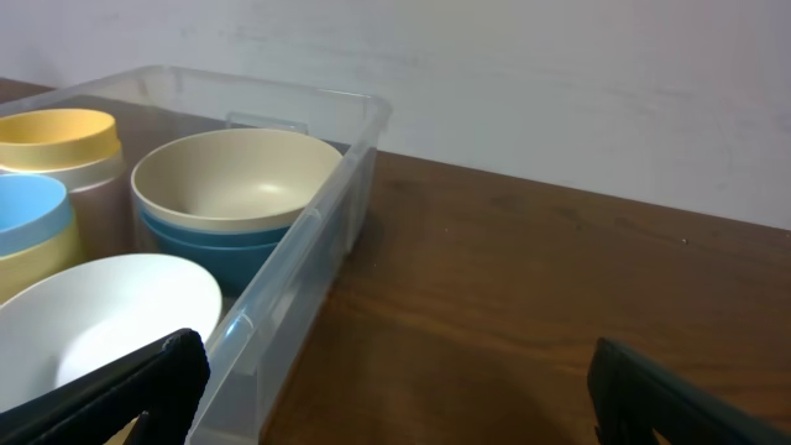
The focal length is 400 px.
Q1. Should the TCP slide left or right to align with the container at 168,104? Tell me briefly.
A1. Should be left.

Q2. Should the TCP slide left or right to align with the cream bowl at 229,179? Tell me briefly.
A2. Should be left.

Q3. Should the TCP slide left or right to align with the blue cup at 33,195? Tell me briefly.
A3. Should be left.

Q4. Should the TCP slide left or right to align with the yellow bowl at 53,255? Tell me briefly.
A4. Should be left.

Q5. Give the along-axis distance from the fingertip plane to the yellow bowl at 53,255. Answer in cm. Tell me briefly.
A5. Around 14.3 centimeters to go.

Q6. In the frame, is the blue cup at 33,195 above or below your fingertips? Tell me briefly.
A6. The blue cup at 33,195 appears above the fingertips in the frame.

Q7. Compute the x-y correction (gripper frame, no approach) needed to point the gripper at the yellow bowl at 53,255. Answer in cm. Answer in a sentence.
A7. Move the gripper 21.2 centimeters to the left and 5.1 centimeters down.

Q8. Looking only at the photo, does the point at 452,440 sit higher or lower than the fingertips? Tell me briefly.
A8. In the photo, the point at 452,440 appears lower than the fingertips.

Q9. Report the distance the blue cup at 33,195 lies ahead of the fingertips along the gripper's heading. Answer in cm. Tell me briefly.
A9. 17.2 centimeters more.

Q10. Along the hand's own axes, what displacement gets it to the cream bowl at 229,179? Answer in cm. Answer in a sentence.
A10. The hand-frame displacement from the fingertips to the cream bowl at 229,179 is 16.5 centimeters to the left, 5.8 centimeters down and 30.9 centimeters forward.

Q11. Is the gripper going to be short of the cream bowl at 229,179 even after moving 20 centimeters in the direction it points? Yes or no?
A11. yes

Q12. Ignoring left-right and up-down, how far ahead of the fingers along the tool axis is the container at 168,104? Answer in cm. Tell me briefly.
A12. 37.1 centimeters in the pointing direction.

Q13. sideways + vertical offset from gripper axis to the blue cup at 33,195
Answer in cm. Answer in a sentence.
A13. Aligning the claw with the blue cup at 33,195 in the gripper frame takes 23.8 centimeters to the left and 2.3 centimeters down.

